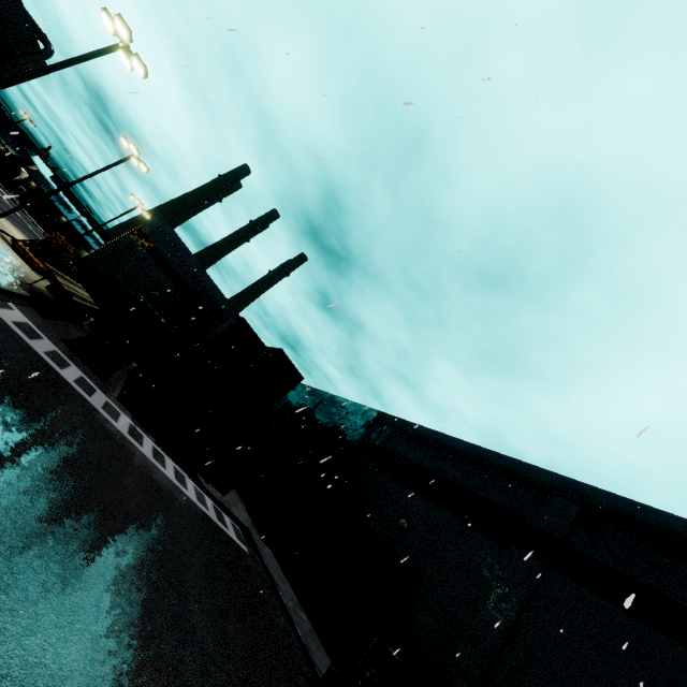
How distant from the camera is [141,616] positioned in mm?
6066

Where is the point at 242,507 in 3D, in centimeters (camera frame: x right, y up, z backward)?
(-657, -1060, -2223)

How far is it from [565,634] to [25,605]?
43.3ft

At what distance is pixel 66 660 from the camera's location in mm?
4234

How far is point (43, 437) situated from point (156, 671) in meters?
5.55

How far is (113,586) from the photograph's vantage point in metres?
6.04

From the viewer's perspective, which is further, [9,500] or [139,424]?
[139,424]

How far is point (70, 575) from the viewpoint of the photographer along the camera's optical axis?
5363mm

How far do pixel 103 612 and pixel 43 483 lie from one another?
277 cm

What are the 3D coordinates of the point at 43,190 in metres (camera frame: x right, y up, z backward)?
(-68.51, 34.93, -78.44)

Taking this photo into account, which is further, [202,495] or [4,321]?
[202,495]

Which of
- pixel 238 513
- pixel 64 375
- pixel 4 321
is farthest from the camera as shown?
pixel 238 513

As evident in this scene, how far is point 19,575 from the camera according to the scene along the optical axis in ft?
15.0

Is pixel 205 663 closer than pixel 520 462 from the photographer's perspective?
Yes

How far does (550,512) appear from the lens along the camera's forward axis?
13.0 metres

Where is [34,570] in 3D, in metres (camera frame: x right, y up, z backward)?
(-4.37, -3.21, -4.86)

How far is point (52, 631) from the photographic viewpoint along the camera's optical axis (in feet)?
14.3

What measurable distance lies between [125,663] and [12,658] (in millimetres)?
1799

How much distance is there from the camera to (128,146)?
2378cm

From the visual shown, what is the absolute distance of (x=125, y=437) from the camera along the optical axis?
13.2 meters

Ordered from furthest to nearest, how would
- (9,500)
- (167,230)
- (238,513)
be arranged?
(167,230) > (238,513) > (9,500)

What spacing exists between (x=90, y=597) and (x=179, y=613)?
252cm

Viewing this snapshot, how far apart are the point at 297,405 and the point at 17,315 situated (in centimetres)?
2357
